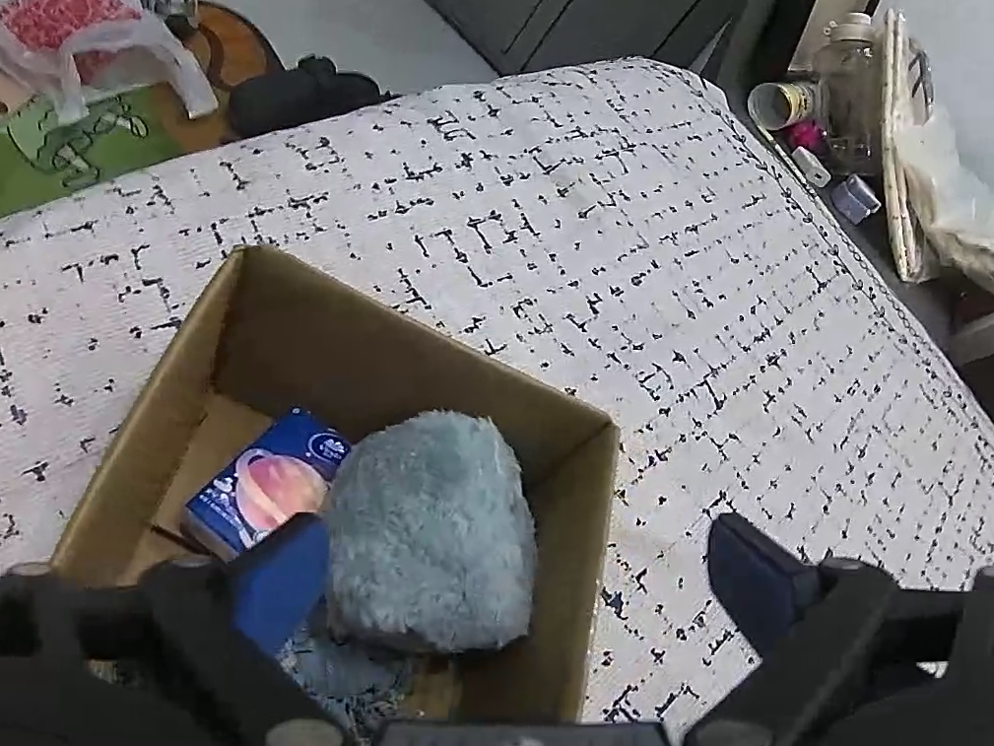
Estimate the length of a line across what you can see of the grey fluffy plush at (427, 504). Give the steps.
Physical span ≈ 7.9 cm
Edge pixels: (422, 414), (436, 651)
Span in the image = √((436 - 422)² + (651 - 414)²) = 237 px
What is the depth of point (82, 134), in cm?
84.5
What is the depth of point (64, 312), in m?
0.276
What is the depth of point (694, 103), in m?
0.692
